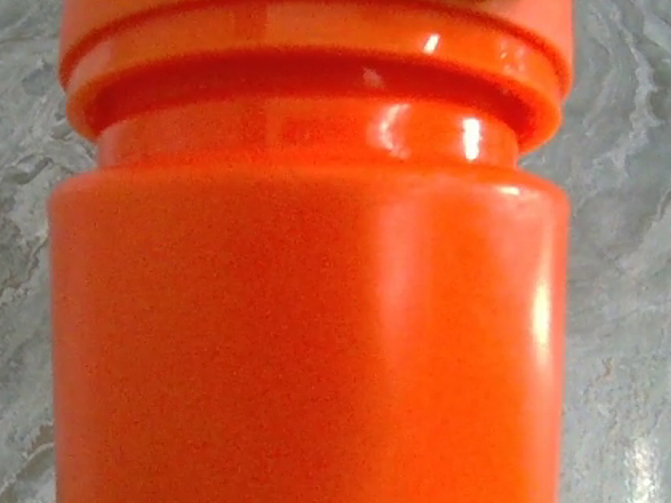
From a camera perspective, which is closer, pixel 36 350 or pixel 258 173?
pixel 258 173

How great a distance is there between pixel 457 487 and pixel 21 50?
47.5 cm

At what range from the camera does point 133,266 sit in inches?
1.95

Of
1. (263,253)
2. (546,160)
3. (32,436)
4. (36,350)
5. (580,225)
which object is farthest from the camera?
(546,160)

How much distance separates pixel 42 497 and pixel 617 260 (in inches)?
12.58

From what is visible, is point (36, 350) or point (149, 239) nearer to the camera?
point (149, 239)

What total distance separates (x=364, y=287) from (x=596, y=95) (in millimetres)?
437

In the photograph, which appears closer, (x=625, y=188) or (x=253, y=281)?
(x=253, y=281)

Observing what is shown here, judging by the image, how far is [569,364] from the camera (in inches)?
12.59

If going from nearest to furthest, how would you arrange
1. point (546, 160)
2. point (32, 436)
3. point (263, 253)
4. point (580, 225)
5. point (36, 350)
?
point (263, 253), point (32, 436), point (36, 350), point (580, 225), point (546, 160)

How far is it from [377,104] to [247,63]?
0.01m

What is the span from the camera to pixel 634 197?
0.39 metres

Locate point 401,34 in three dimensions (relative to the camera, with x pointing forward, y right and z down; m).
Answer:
(0.051, 0.005, -0.017)

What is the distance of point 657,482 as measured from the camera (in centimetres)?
28.7

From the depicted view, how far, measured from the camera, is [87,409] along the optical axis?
2.07 inches

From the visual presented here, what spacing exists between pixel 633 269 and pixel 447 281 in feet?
1.12

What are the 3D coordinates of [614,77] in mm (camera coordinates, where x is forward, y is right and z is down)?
(448, 189, -117)

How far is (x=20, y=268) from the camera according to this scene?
0.33 m

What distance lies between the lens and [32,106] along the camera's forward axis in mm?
404

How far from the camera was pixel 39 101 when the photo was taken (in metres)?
0.41

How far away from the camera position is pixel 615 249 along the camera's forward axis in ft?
1.19

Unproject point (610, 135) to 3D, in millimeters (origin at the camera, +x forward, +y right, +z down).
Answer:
(415, 174, -73)
